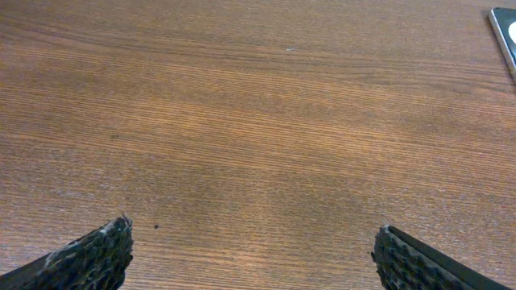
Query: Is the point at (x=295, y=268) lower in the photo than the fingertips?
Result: Yes.
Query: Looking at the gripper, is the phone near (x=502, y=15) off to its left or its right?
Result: Right.
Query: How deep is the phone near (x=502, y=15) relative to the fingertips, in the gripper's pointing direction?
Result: 26.2 cm.
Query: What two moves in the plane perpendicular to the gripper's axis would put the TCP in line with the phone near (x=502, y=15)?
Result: Right 27.9 cm, then up 7.4 cm.
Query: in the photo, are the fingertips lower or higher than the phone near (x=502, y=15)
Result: Lower.
